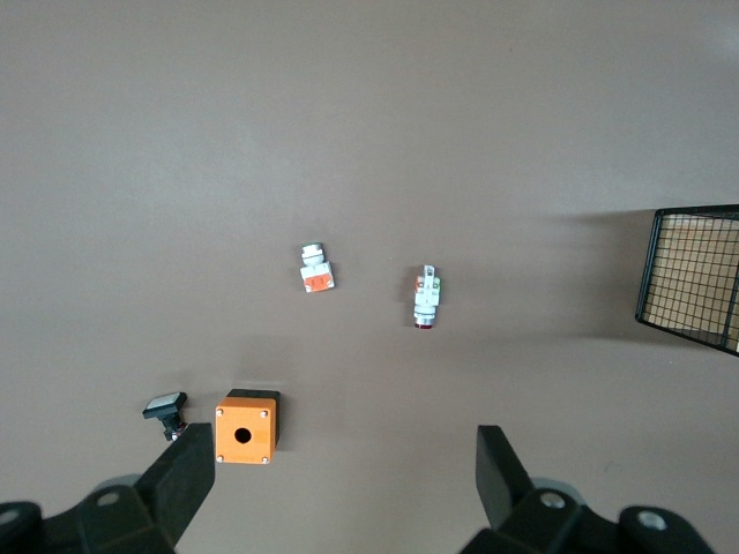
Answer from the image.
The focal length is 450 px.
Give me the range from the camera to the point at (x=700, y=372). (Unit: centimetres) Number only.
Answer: 63.6
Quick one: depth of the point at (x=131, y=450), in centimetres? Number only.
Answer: 64.8
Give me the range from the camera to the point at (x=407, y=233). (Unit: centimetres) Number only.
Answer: 60.9
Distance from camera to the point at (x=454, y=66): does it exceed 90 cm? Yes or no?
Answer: No.
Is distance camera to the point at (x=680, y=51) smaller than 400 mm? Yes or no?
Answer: No.
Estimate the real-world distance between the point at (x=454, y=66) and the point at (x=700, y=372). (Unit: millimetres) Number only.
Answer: 552
